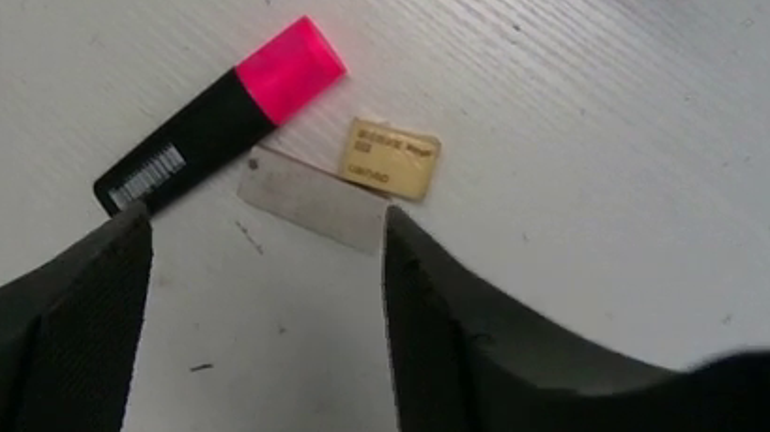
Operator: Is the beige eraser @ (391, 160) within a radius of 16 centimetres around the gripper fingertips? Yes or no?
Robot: yes
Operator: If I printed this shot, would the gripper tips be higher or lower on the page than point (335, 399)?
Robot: higher
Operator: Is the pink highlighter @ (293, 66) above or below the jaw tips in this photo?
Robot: above
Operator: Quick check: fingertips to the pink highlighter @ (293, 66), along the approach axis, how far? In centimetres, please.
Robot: roughly 10.3 centimetres
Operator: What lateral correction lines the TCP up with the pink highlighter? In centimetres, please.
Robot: 0.4 centimetres right
